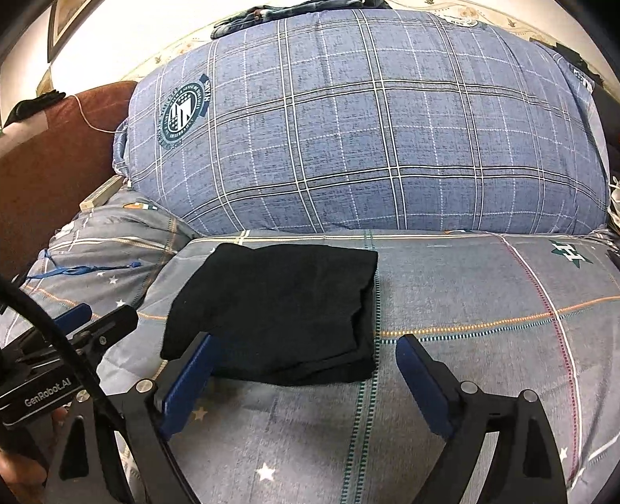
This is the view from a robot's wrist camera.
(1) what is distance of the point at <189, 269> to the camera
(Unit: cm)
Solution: About 39.8 centimeters
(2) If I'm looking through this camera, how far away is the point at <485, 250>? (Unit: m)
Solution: About 0.301 meters
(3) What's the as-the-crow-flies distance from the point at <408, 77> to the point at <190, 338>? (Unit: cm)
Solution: About 48.4 centimeters
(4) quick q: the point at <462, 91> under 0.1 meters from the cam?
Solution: No
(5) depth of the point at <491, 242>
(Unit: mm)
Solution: About 318 millimeters
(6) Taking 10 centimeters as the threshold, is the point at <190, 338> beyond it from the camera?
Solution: Yes
